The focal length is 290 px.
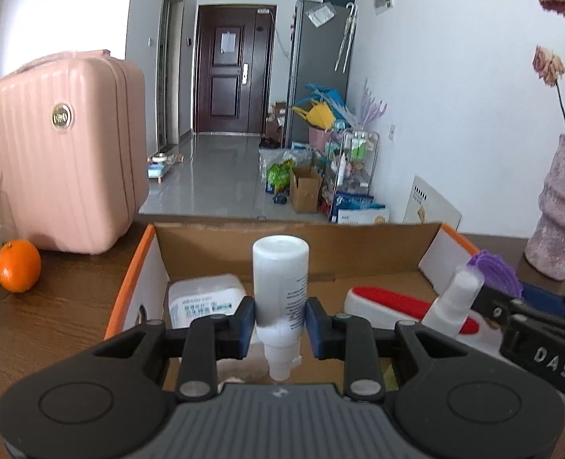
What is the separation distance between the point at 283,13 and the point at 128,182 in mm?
4546

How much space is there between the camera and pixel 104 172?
263 millimetres

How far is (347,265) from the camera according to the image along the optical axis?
1.072 feet

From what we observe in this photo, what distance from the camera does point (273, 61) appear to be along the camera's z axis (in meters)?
3.958

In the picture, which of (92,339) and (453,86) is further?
(453,86)

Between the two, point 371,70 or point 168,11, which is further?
point 168,11

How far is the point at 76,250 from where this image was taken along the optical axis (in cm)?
29.8

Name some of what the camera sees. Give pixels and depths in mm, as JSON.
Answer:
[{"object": "open cardboard box", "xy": [342, 249], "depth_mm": 314}, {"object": "bench", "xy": [49, 324], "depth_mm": 214}]

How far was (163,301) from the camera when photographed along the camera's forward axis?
26.3 centimetres

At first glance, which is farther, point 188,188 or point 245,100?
point 245,100

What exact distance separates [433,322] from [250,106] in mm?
4657

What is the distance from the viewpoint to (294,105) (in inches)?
104.82

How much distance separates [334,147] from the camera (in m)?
2.019

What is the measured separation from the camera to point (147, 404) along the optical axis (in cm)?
4.9

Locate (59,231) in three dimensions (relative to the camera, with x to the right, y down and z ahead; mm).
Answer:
(-273, 2, 281)

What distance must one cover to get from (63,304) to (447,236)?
0.445 metres

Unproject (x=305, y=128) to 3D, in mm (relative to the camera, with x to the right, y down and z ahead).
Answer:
(228, -989, 2744)

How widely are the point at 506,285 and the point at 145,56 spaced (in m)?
3.205
